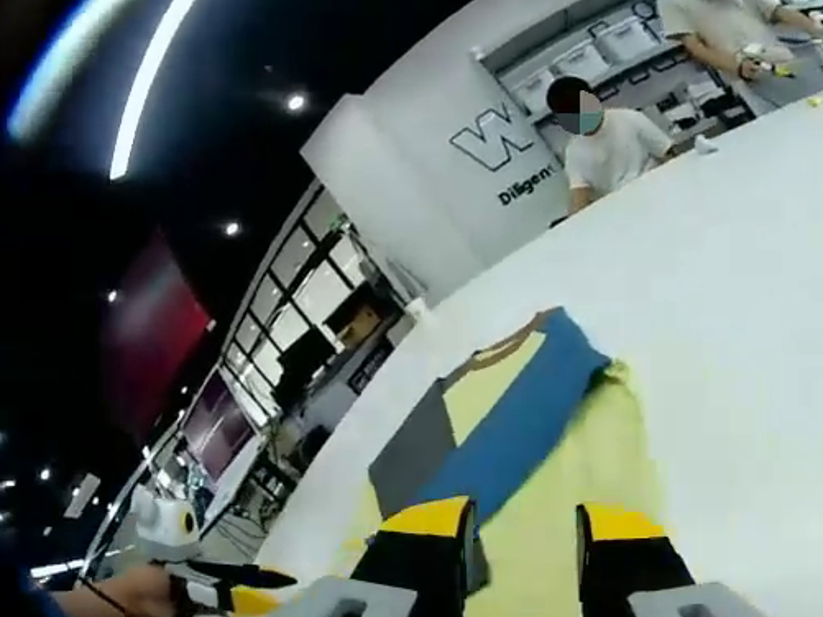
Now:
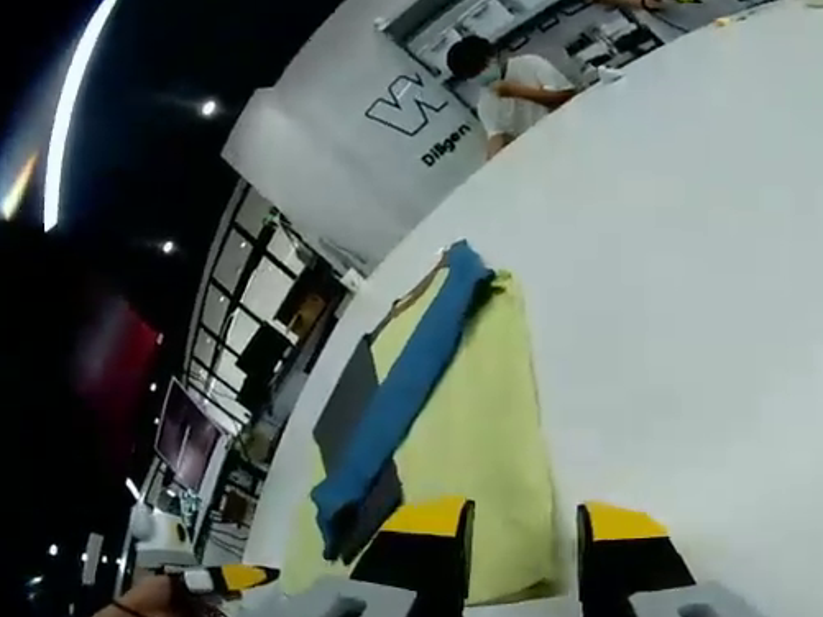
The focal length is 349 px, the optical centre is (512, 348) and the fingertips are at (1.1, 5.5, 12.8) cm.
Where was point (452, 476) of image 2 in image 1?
[547, 573]
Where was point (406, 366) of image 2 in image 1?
[493, 435]
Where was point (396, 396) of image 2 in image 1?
[480, 465]
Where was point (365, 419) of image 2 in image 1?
[438, 477]
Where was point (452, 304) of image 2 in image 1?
[555, 381]
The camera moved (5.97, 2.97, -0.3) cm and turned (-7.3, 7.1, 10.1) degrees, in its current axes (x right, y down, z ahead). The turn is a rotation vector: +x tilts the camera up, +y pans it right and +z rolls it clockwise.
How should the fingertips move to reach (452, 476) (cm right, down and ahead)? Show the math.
Same point in image 1: (547, 573)
Lens distortion: too large to triangulate
Depth ≈ 19.7 cm
Right of the camera ≈ -3.6 cm
Down from the camera ≈ 7.7 cm
From the fingertips = (right, down, depth) − fingertips = (-3.6, 7.7, 19.7) − (1.1, 5.5, 12.8) = (-4.7, 2.2, 6.9) cm
Would closing now pinch that exact spot? no
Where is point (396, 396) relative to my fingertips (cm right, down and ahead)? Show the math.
Same point in image 1: (480, 465)
Lens distortion: too large to triangulate
Depth ≈ 31.3 cm
Right of the camera ≈ -10.9 cm
Down from the camera ≈ 4.5 cm
From the fingertips = (right, down, depth) − fingertips = (-10.9, 4.5, 31.3) − (1.1, 5.5, 12.8) = (-12.0, -1.0, 18.5) cm
Would closing now pinch that exact spot? no
